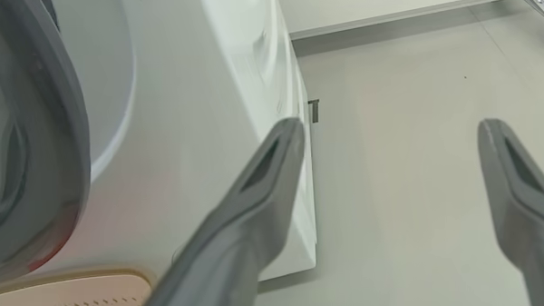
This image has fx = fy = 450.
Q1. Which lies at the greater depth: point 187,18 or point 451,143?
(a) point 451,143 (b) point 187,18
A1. a

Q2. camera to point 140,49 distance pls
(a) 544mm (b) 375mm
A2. b

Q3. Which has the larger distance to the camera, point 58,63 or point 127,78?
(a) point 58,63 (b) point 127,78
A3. b

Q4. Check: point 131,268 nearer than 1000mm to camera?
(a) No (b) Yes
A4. b

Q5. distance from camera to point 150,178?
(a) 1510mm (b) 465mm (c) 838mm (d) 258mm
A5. b

